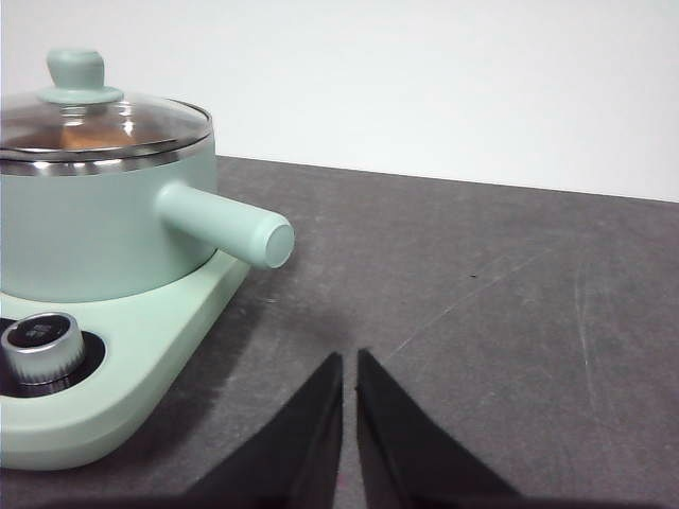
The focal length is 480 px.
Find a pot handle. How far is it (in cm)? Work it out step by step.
Position in the image: (253, 233)
Edge pixels: (217, 247), (232, 200)
Apparent size = √((232 − 217)² + (247 − 200)²) = 49 px
Actual size ≈ 2.7 cm
Depth = focal length × actual size ÷ apparent size = 480 × 2.7 ÷ 49 = 26.4 cm
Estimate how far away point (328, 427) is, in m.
0.091
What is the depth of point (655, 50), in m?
0.607
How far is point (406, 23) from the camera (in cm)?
63.9
